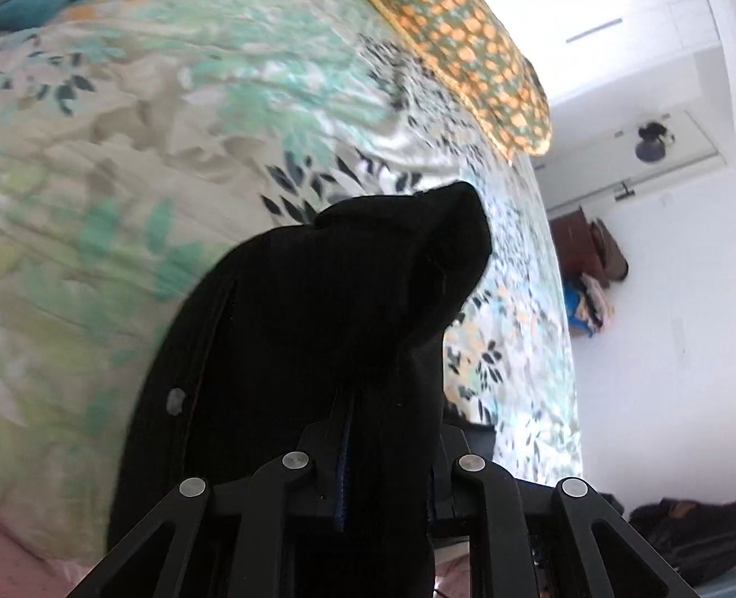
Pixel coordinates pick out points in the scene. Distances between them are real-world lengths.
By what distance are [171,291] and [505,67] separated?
1.08 meters

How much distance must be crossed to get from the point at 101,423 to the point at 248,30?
1.742 ft

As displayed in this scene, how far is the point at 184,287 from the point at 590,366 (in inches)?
98.30

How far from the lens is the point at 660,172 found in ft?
6.33

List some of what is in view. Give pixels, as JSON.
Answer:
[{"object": "black pants", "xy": [331, 330]}]

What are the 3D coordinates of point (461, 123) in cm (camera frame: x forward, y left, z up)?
(86.9, -26.6, 51.1)

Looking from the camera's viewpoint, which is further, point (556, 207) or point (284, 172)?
point (556, 207)

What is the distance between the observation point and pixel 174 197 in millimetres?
258

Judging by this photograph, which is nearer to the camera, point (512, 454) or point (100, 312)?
point (100, 312)

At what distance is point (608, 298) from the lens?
205.4 centimetres

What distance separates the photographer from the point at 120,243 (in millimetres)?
213

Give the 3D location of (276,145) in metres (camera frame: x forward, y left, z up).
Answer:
(0.369, 0.110, 0.183)

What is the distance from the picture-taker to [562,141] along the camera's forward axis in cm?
261.1

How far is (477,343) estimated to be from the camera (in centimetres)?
55.2

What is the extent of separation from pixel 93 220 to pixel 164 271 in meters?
0.08

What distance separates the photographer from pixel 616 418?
5.631 ft

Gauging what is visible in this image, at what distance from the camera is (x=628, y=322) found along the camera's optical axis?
6.161ft

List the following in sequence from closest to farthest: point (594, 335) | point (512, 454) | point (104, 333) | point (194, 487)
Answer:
point (194, 487) → point (104, 333) → point (512, 454) → point (594, 335)
